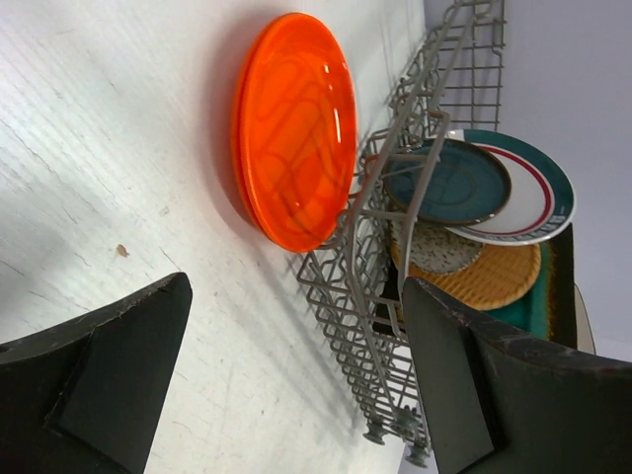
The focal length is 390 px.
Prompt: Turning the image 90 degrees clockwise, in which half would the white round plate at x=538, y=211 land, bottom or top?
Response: bottom

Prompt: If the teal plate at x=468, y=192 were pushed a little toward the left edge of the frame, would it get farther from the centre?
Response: no

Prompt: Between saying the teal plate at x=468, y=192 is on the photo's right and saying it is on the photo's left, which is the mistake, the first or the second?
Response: the second

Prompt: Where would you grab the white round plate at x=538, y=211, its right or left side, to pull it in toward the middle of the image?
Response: left

